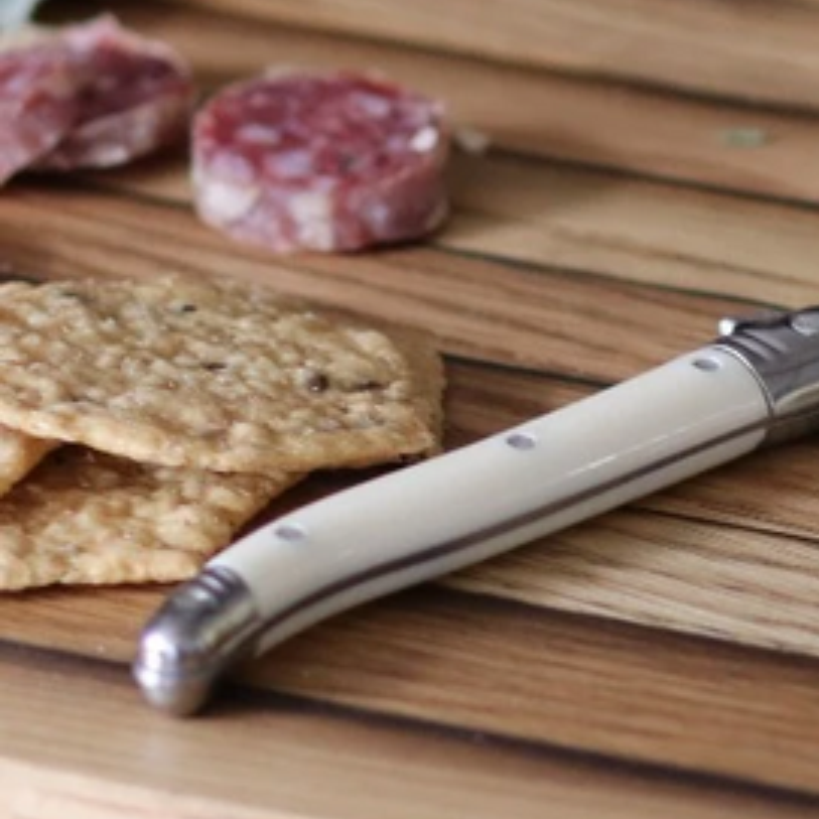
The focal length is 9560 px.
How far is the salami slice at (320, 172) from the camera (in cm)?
119.2
